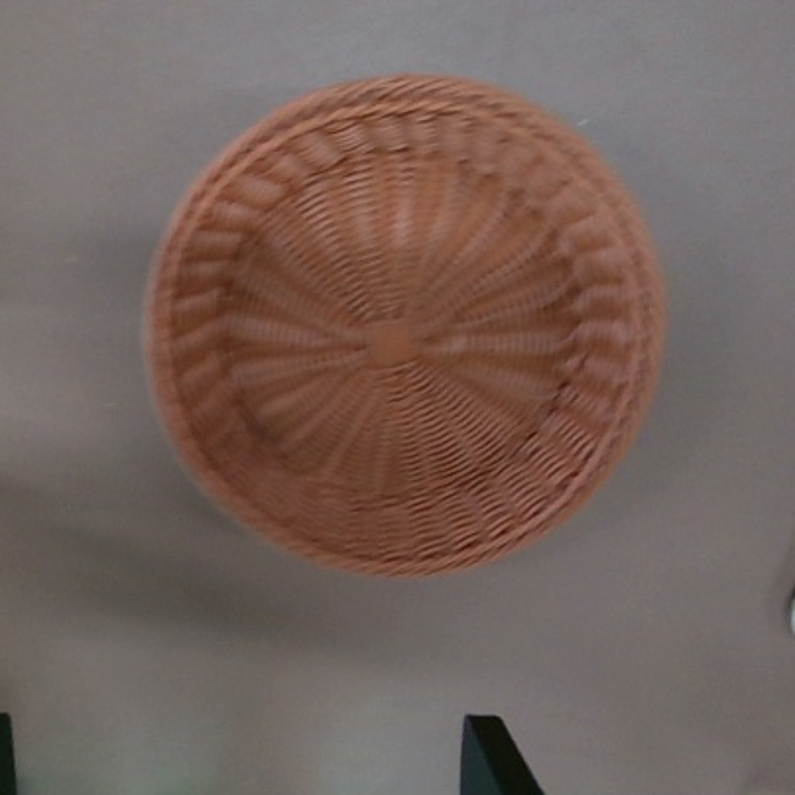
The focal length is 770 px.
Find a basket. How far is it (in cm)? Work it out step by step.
Position in the image: (406, 305)
Edge pixels: (148, 325), (664, 325)
Size in the image = 664 - 148 = 516 px
True size: about 28.9 cm
Depth = focal length * true size / size in the image = 770 * 28.9 / 516 = 43.1 cm
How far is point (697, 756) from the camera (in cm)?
60.2
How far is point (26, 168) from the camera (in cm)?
47.1
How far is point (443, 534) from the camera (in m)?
0.501
